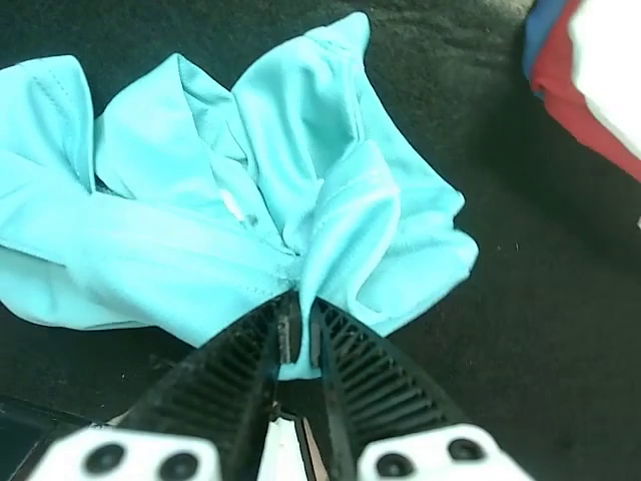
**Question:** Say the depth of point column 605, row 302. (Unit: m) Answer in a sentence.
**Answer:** Point column 605, row 302 is at a depth of 0.248 m.

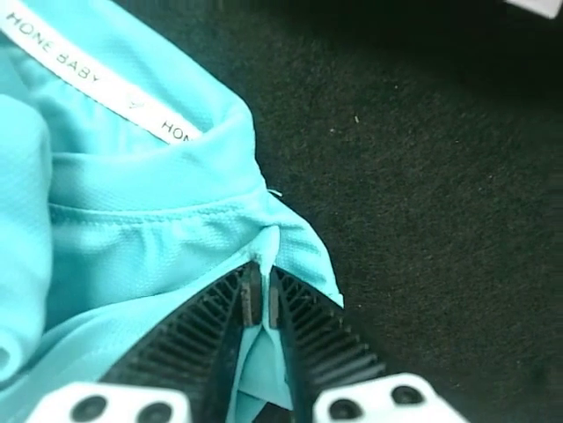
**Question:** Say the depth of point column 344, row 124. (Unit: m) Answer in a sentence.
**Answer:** Point column 344, row 124 is at a depth of 0.140 m.

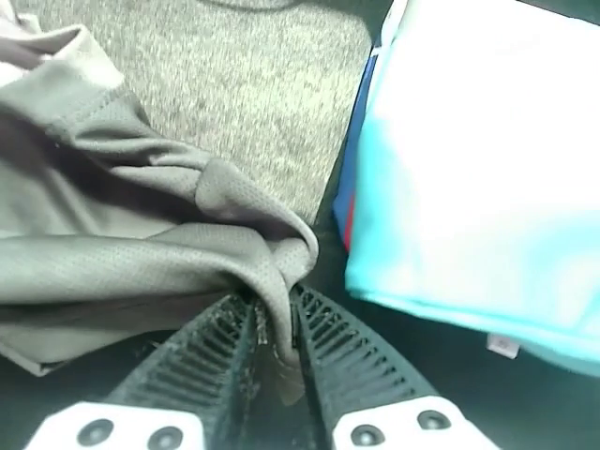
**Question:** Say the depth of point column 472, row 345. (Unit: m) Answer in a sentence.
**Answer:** Point column 472, row 345 is at a depth of 0.225 m.

